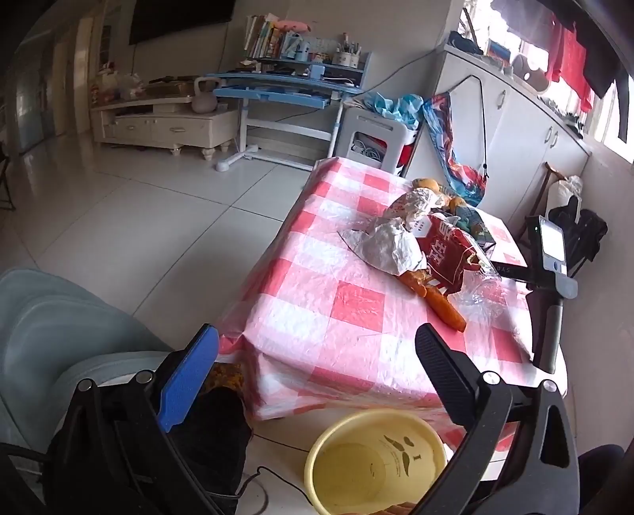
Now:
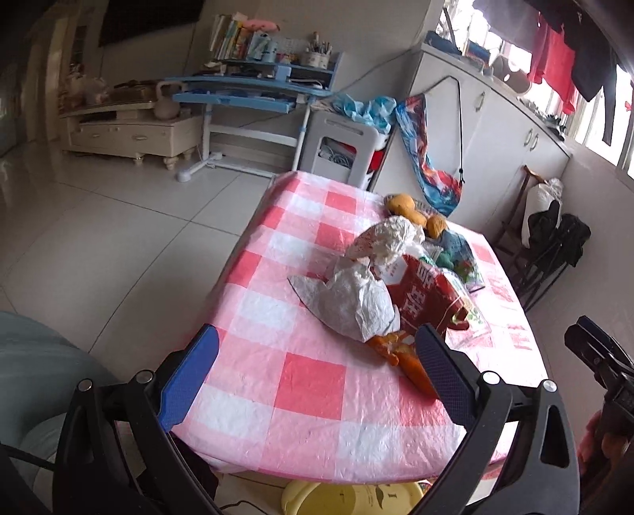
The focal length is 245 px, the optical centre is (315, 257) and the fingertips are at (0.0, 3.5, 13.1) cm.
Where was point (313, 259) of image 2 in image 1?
[356, 220]
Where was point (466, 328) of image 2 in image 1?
[478, 269]
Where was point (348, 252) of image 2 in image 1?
[385, 214]
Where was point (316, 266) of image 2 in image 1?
[359, 225]
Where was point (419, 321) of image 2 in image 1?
[441, 269]
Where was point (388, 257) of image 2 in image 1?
[416, 213]
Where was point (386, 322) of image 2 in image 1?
[416, 261]
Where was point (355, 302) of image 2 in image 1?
[392, 245]
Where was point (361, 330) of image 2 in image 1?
[397, 266]
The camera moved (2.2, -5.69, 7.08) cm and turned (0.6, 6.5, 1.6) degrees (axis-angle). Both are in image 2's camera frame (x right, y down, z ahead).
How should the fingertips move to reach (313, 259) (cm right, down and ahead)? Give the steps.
Match in image 1: (356, 220)
Lens distortion: small
Corrected for the turn = (356, 220) rotated by (-0.6, -6.5, -1.6) degrees = (327, 222)
Parallax in y = 222 − 259 = -37 px
Pixels from centre = 222 − 257 = -35 px
Depth = (focal length × move down − pixels from centre × move ahead) ÷ parallax = (245 × (-5.69) − (-35) × 7.08) ÷ (-37) = (-1394.05 − (-247.8)) ÷ (-37) = -1146.25 ÷ (-37) = 31.0 cm
Right of the camera = (x − centre x) × depth ÷ focal length = (313 − 315) × 31.0 ÷ 245 = -0.3 cm
Down from the camera = (y − centre y) × depth ÷ focal length = (259 − 257) × 31.0 ÷ 245 = 0.3 cm
Offset = (right, down, depth) − fingertips = (-0.3, 0.3, 31.0) − (0.0, 3.5, 13.1) = (-0.3, -3.2, 17.9) cm
Between the fingers? no
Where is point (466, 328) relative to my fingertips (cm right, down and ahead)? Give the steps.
Match in image 1: (478, 269)
Lens distortion: too large to triangulate
Depth ≈ 19.4 cm
Right of the camera ≈ 14.4 cm
Down from the camera ≈ 6.7 cm
Offset = (right, down, depth) − fingertips = (14.4, 6.7, 19.4) − (0.0, 3.5, 13.1) = (14.4, 3.2, 6.3) cm
Between the fingers? no
